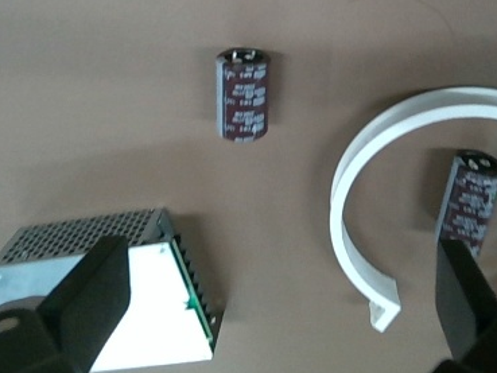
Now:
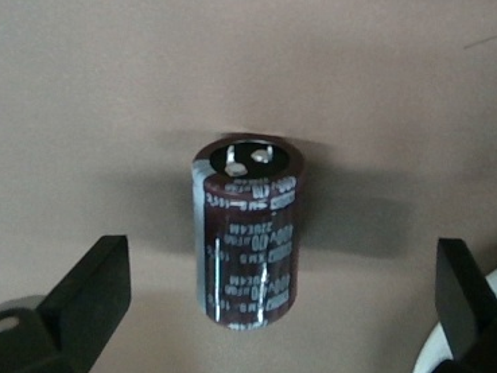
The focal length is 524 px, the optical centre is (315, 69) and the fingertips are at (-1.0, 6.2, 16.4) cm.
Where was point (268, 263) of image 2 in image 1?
[253, 105]
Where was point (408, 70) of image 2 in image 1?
[322, 14]
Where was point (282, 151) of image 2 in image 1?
[259, 54]
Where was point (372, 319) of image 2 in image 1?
[310, 144]
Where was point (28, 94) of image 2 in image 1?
[129, 28]
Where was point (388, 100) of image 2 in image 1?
[312, 29]
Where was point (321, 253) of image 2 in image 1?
[280, 109]
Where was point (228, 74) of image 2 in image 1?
[232, 17]
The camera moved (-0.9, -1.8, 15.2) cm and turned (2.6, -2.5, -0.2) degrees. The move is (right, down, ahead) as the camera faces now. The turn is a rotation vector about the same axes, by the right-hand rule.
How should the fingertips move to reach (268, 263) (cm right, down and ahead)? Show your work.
Match in image 1: (253, 105)
Lens distortion: small
Corrected for the turn = (253, 105) rotated by (-2.6, 2.5, 0.2) degrees = (276, 129)
Disparity in y = 129 - 263 = -134 px
Pixels from centre = 129 - 69 = 60 px
Depth = (focal length · move down - pixels from centre · move ahead) / disparity = (524 · (-1.8) - 60 · 15.2) / (-134) = (-943.2 - 912) / (-134) = -1855.2 / (-134) = 13.8 cm
Right of the camera = (x - centre x) · depth / focal length = (268 - 315) · 13.8 / 524 = -1.2 cm
Down from the camera = (y - centre y) · depth / focal length = (263 - 69) · 13.8 / 524 = 5.1 cm
Offset = (right, down, depth) - fingertips = (-1.2, 5.1, 13.8) - (-1.0, 6.2, 16.4) = (-0.2, -1.1, -2.6) cm
Between the fingers? maybe
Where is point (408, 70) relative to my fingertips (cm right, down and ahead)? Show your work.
Match in image 1: (322, 14)
Lens distortion: small
Corrected for the turn = (322, 14) rotated by (-2.6, 2.5, 0.2) degrees = (345, 38)
Disparity in x = 345 - 408 = -63 px
Pixels from centre = 345 - 315 = 30 px
Depth = (focal length · move right - pixels from centre · move ahead) / disparity = (524 · (-0.9) - 30 · 15.2) / (-63) = (-471.6 - 456) / (-63) = -927.6 / (-63) = 14.7 cm
Right of the camera = (x - centre x) · depth / focal length = (408 - 315) · 14.7 / 524 = 2.6 cm
Down from the camera = (y - centre y) · depth / focal length = (70 - 69) · 14.7 / 524 = 0.0 cm
Offset = (right, down, depth) - fingertips = (2.6, 0.0, 14.7) - (-1.0, 6.2, 16.4) = (3.6, -6.2, -1.7) cm
Between the fingers? no
